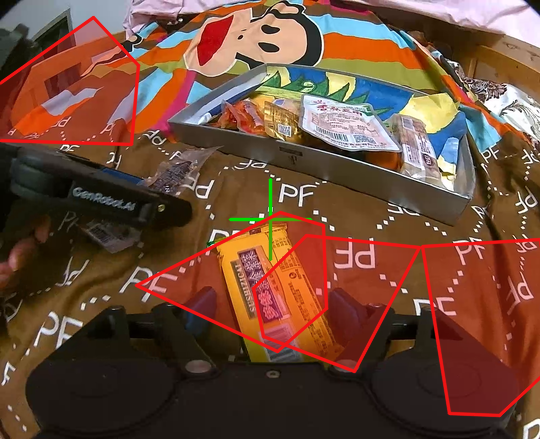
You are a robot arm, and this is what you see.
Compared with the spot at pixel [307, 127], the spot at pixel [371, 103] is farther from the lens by 5.1 inches.
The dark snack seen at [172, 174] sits 8.7 inches from the camera.
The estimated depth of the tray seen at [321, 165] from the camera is 8.7 inches.
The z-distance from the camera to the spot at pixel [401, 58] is 15.8 inches.
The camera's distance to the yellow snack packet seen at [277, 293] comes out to 5.8 inches.
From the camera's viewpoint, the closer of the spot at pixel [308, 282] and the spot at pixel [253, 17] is the spot at pixel [308, 282].
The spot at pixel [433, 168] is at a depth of 7.5 inches.
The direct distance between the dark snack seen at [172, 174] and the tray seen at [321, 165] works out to 5.5 inches.
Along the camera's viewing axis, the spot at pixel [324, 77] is 14.7 inches out.
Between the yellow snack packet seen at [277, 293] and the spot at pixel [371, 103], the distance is 13.5 inches.
